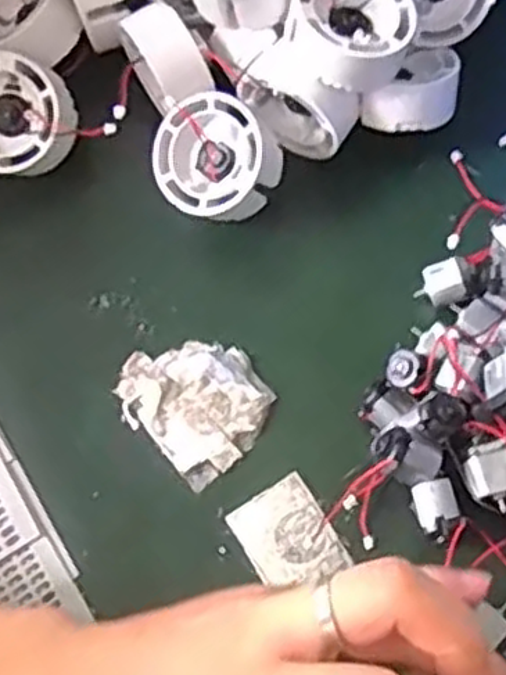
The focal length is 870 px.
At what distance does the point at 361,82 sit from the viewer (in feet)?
1.279

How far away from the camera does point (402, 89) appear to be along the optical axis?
394 mm

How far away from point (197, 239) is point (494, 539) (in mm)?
201

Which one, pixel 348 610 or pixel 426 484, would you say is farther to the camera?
pixel 426 484

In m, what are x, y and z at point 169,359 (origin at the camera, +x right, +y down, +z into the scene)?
(-0.037, 0.010, 0.400)

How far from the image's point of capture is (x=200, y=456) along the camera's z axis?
0.382 m

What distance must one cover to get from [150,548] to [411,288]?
16.2cm

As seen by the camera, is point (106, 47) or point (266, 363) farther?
point (106, 47)

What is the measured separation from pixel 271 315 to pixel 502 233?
113 mm

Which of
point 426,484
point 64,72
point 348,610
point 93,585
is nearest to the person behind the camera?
point 348,610

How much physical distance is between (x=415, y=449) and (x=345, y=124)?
16.4cm

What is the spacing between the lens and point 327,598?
250mm

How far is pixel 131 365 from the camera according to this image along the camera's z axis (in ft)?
1.311

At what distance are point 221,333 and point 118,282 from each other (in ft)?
0.187

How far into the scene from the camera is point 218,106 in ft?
1.317

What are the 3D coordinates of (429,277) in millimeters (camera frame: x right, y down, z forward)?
(81, -27, 391)

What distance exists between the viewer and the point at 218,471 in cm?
38.0

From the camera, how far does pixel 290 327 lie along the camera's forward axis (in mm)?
404

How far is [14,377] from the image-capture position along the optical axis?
40.9cm

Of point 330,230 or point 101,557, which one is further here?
point 330,230

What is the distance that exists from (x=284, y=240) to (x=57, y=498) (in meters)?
0.158

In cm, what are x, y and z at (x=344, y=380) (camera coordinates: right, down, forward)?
(4.1, 1.9, 38.7)

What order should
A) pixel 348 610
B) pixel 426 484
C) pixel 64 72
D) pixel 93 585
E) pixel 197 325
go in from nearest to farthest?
pixel 348 610 → pixel 426 484 → pixel 93 585 → pixel 197 325 → pixel 64 72
